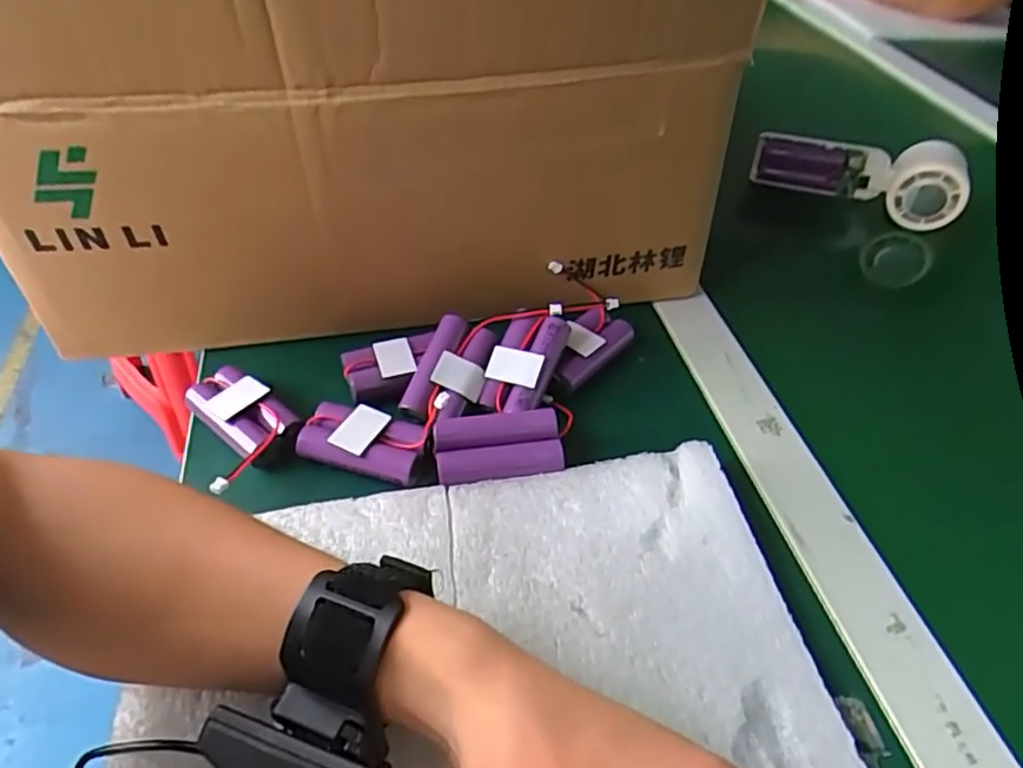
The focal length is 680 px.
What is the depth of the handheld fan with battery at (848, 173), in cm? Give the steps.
Opposite edges: (749, 177), (971, 188)
Physical span ≈ 19.0 cm
Span in pixels = √((971 - 749)² + (188 - 177)²) = 222 px
Depth = focal length · physical span / span in pixels = 680 · 19.0 / 222 = 58.2 cm
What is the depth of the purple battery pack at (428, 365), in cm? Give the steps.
Opposite edges: (466, 320), (421, 421)
Physical span ≈ 6.1 cm
Span in pixels = √((466 - 421)² + (421 - 320)²) = 111 px
Depth = focal length · physical span / span in pixels = 680 · 6.1 / 111 = 37.4 cm
